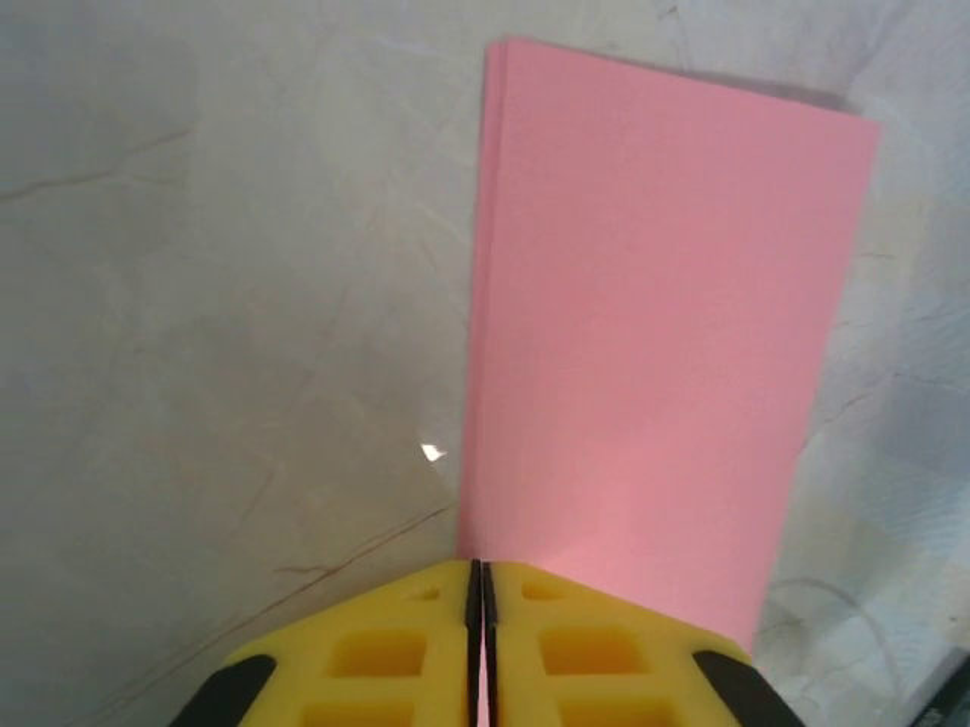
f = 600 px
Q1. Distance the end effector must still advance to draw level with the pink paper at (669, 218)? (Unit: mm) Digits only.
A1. 28

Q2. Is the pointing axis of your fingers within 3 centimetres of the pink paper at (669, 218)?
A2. no

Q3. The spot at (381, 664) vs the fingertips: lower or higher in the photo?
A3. lower

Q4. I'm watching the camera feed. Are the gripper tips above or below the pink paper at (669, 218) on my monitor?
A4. below

